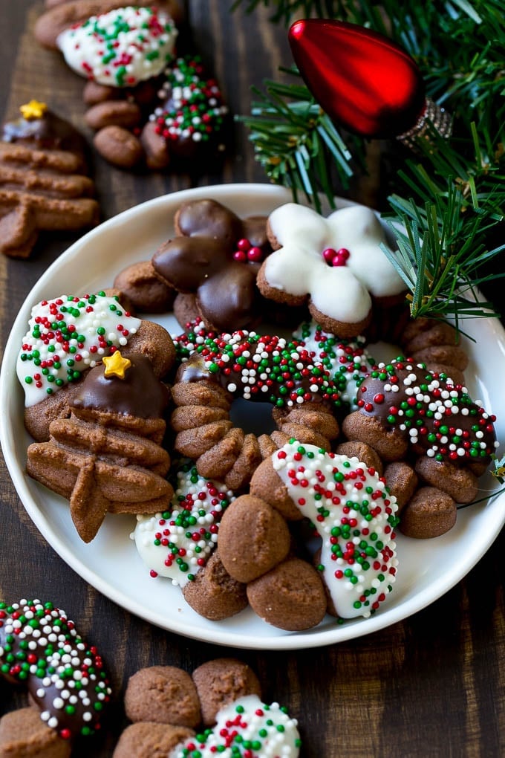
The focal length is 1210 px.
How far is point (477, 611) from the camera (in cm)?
32.7
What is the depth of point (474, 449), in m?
0.316
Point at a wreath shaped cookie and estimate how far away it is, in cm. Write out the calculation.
Location: (248, 382)
Edge pixels: (172, 427), (328, 376)
Span in pixels = √((328 - 172)² + (427 - 376)²) = 164 px
True span ≈ 4.3 cm
Depth = focal length · true span / span in pixels = 1210 · 4.3 / 164 = 31.7 cm
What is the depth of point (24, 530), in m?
0.329
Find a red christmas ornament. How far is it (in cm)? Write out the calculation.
Location: (358, 76)
Edge pixels: (292, 27), (417, 122)
Span in pixels = √((417 - 292)² + (122 - 27)²) = 157 px
True span ≈ 4.1 cm
Depth = focal length · true span / span in pixels = 1210 · 4.1 / 157 = 31.6 cm
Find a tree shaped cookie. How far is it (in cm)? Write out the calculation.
Location: (108, 446)
Edge pixels: (81, 536), (137, 354)
Span in pixels = √((137 - 81)² + (536 - 354)²) = 190 px
True span ≈ 4.8 cm
Depth = focal length · true span / span in pixels = 1210 · 4.8 / 190 = 30.6 cm
